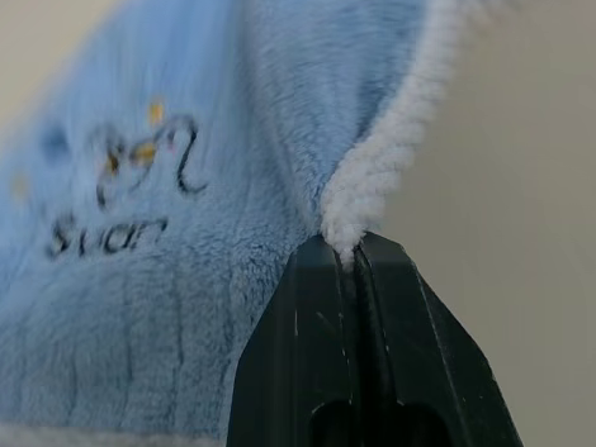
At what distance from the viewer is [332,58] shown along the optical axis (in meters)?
0.12

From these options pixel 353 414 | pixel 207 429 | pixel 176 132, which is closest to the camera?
pixel 353 414

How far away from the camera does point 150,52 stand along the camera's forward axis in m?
0.18

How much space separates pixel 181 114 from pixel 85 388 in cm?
8.6

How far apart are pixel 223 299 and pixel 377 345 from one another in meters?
0.05

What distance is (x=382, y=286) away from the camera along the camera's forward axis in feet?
0.23

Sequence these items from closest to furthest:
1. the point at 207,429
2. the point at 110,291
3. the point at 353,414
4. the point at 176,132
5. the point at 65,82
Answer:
the point at 353,414 → the point at 207,429 → the point at 110,291 → the point at 176,132 → the point at 65,82

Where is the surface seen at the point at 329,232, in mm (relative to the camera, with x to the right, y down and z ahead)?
(5, 1, 87)

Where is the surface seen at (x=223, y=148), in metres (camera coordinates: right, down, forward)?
(-0.021, -0.021, 0.139)

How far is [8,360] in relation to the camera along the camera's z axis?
12.6cm

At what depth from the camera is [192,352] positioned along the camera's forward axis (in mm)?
105

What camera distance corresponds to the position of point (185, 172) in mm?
143

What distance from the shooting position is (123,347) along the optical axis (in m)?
0.11

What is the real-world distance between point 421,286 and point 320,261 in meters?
0.02

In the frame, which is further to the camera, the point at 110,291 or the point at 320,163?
the point at 110,291

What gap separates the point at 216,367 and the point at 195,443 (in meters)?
0.01

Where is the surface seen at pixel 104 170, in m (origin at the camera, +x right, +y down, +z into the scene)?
(-0.061, -0.017, 0.158)

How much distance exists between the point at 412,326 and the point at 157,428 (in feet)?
0.21

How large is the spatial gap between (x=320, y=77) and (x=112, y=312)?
0.07m

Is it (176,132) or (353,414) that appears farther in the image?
(176,132)

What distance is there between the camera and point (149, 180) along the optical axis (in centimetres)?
14.8

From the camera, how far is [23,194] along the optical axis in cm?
16.1

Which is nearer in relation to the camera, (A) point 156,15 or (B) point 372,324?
(B) point 372,324
